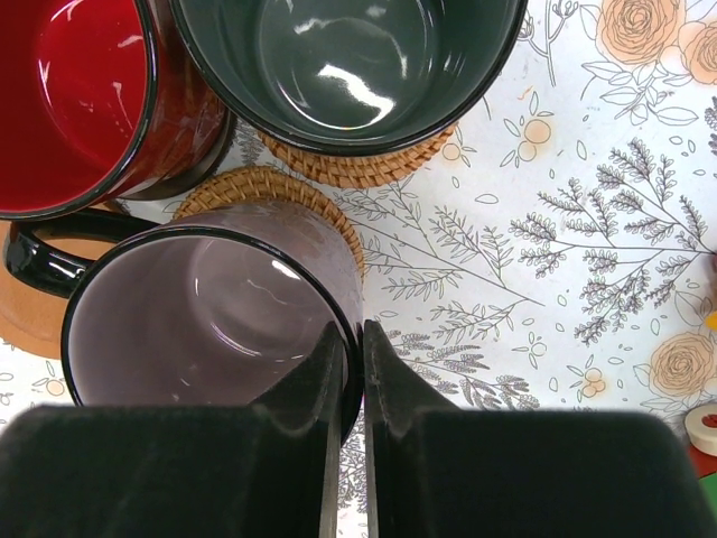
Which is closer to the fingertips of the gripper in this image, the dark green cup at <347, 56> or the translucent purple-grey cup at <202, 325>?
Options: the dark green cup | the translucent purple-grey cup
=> the translucent purple-grey cup
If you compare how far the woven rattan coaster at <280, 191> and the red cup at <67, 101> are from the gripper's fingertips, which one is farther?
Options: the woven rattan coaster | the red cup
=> the red cup
